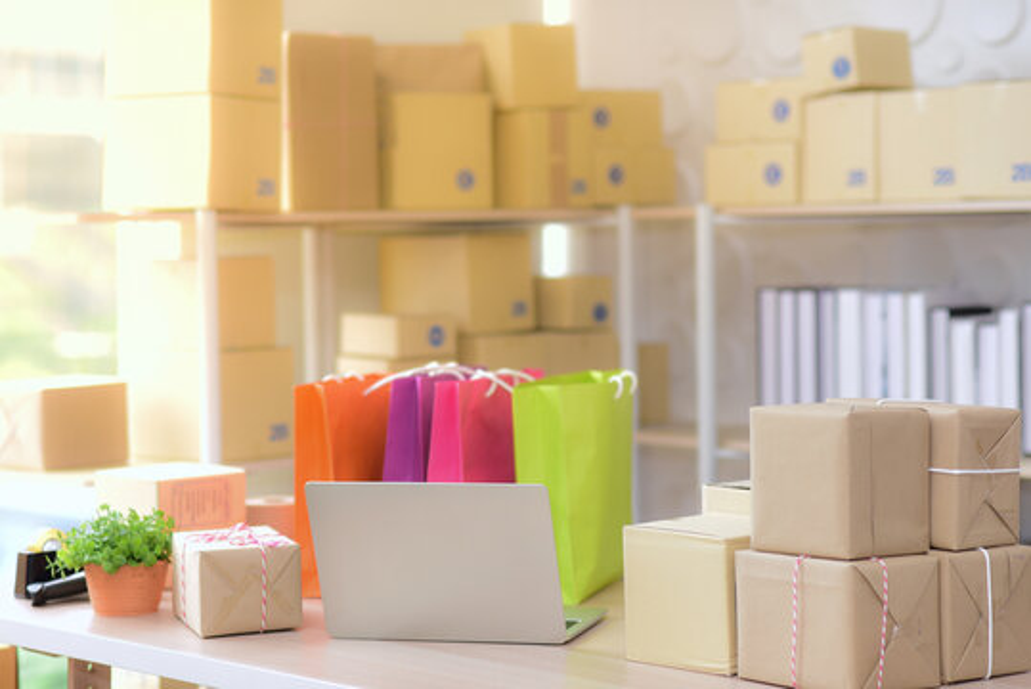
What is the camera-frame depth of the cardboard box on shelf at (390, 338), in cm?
344.5
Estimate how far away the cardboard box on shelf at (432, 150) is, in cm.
347.9
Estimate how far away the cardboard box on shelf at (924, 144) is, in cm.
318.2
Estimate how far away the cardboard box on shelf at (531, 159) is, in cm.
361.7
